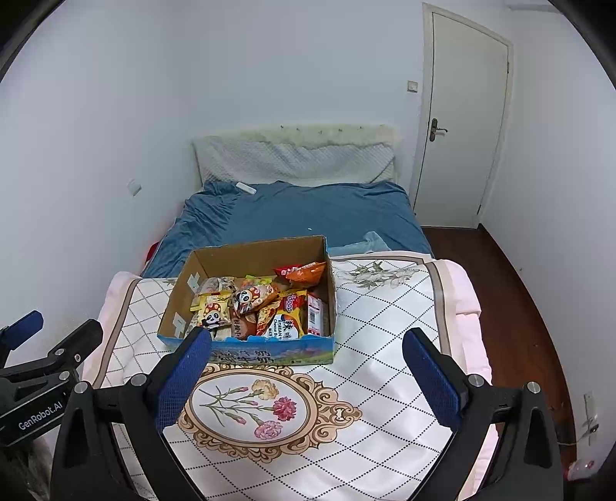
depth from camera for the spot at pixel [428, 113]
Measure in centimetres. 134.0 centimetres.
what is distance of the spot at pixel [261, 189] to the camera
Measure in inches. 63.7 inches.
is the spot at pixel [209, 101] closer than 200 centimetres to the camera Yes.
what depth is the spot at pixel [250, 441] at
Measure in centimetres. 30.5 centimetres.
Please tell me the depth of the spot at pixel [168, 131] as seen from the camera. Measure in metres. 1.178 metres.
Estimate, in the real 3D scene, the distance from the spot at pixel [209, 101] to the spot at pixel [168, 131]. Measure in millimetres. 395 millimetres.
